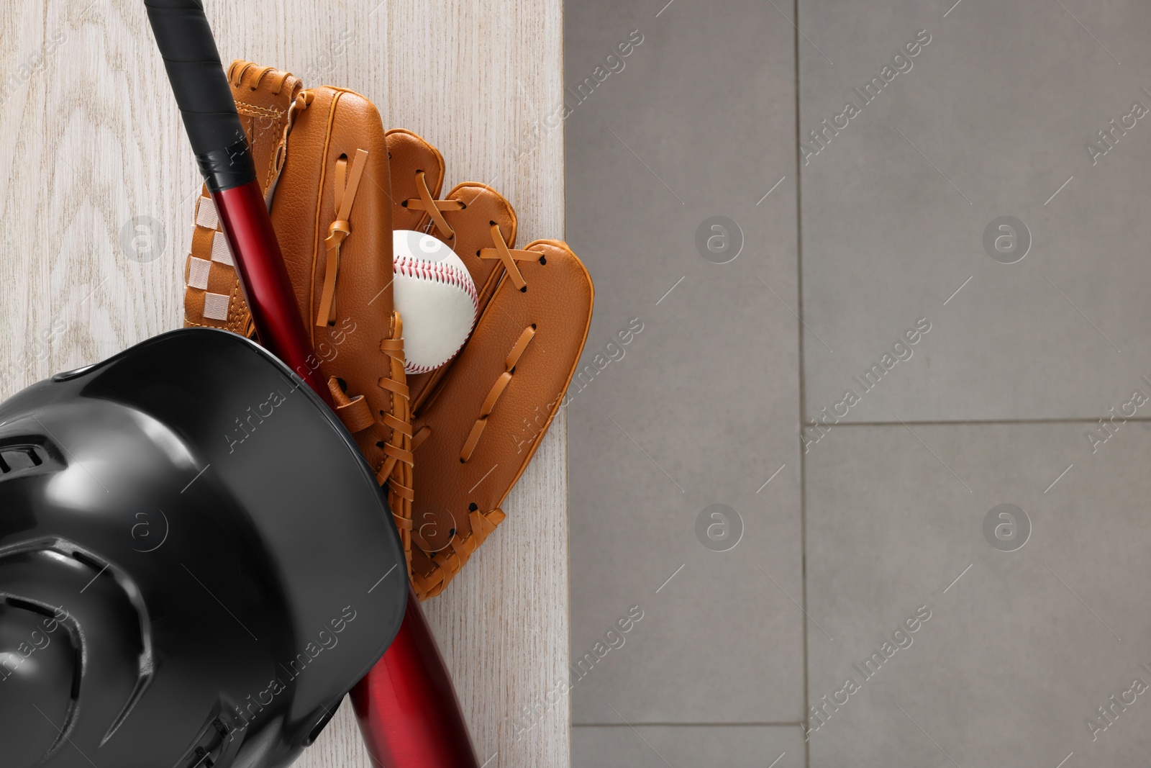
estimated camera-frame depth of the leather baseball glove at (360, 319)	39.9 cm.
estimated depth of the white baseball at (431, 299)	41.1 cm.
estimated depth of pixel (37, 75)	43.5 cm.
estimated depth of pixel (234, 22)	44.2 cm.
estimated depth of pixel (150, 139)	43.9 cm.
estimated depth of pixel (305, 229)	41.3 cm.
